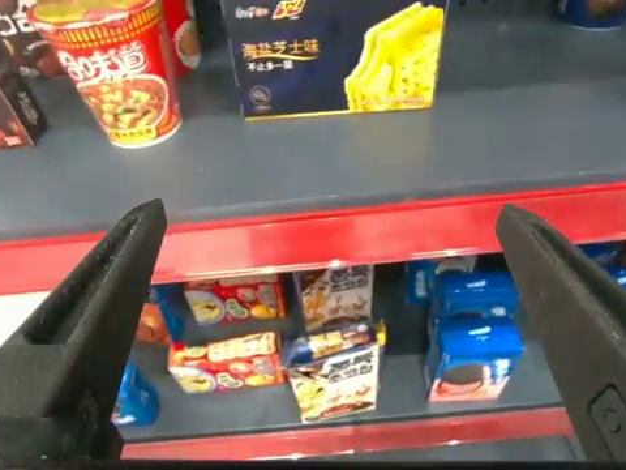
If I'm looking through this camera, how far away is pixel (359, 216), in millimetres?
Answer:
around 280 mm
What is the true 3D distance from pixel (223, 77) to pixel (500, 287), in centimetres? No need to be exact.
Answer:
around 42 cm
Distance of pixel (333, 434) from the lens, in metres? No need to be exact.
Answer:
around 0.58 m
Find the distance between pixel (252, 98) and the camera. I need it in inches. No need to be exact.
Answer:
around 14 in
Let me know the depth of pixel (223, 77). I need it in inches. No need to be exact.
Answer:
around 16 in
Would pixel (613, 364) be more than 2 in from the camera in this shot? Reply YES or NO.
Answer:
YES
